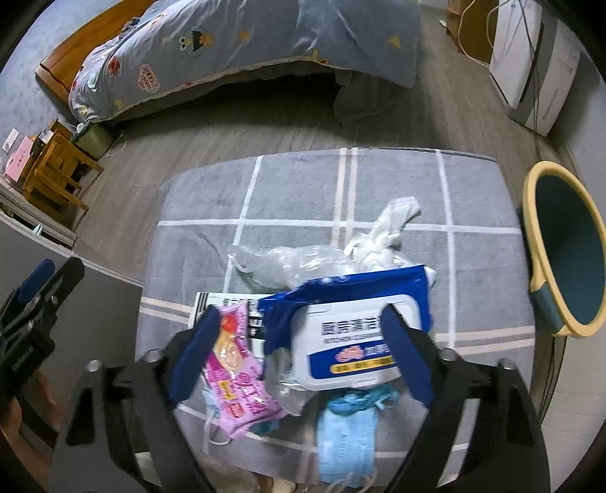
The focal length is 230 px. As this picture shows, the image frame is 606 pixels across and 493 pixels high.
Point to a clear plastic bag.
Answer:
(292, 262)

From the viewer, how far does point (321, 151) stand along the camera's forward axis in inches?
11.51

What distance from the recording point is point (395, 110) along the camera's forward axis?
604mm

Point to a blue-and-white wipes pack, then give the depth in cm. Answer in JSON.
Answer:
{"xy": [341, 341], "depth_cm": 14.8}

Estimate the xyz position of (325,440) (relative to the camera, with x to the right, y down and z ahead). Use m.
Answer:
(0.022, 0.166, 0.150)

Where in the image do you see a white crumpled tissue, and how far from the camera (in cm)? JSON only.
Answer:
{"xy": [390, 224], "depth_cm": 22.9}

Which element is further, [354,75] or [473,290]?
[354,75]

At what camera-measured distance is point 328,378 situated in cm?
14.1

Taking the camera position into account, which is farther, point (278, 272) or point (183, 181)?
point (183, 181)

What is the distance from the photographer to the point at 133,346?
0.35 meters

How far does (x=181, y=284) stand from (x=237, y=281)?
82 millimetres

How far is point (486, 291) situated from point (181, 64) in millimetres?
993

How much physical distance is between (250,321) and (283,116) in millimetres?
705

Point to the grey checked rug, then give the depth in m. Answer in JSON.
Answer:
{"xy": [303, 190], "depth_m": 0.279}

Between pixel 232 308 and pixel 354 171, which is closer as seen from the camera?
pixel 232 308

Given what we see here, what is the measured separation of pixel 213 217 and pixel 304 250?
0.16 metres

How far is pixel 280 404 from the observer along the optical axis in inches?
5.98

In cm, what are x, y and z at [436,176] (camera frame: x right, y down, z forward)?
(16.9, -9.0, 24.5)

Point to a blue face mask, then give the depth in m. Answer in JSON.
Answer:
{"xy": [345, 432], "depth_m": 0.151}

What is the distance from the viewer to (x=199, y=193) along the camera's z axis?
31.7 centimetres

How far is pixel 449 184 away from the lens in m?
0.24

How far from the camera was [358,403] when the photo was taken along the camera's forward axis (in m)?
0.15

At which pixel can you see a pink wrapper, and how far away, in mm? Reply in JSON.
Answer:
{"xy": [235, 364], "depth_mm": 171}
